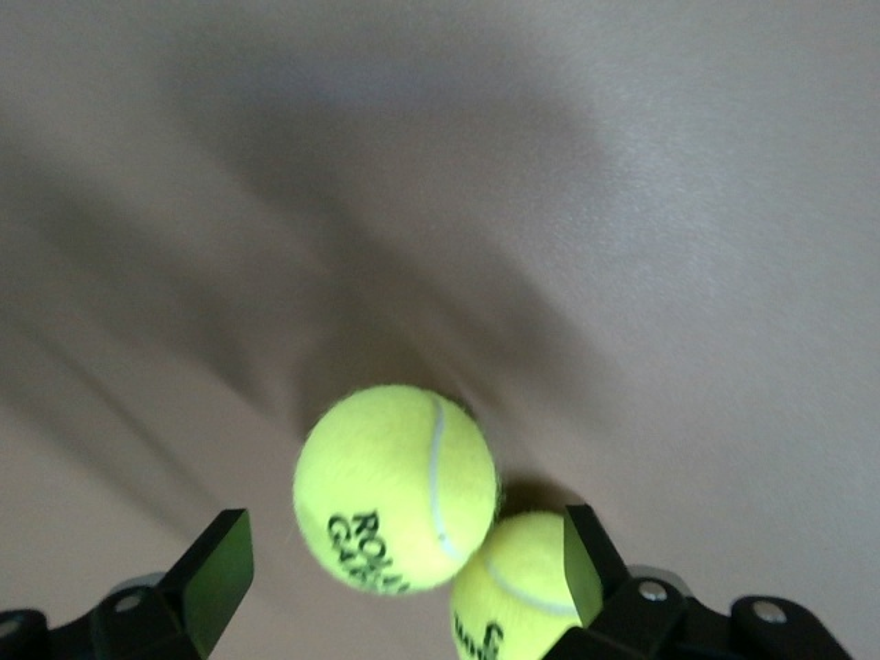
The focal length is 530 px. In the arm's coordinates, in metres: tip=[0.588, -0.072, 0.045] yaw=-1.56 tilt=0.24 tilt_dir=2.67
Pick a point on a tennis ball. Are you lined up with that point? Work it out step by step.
Tennis ball: at (398, 490)
Going straight down, the gripper lands at: (408, 525)
Offset right in the picture ≈ -0.001 m
Offset up in the picture ≈ 0.021 m
Picture right, in the arm's axes = (cos(yaw), sin(yaw)) = (cos(-1.56), sin(-1.56)) = (0.011, -1.000)
Picture up, in the arm's axes = (-sin(yaw), cos(yaw)) = (1.000, 0.011)
Move = offset right × picture right + offset up × picture up = -0.001 × (0.011, -1.000) + 0.021 × (1.000, 0.011) = (0.021, 0.001) m
Target = tip + move = (0.588, -0.072) + (0.021, 0.001) = (0.609, -0.071) m
Distance to move = √(0.021² + 0.001²) = 0.021 m
Lined up (within 0.02 m)? 0.021 ≥ 0.02, so no
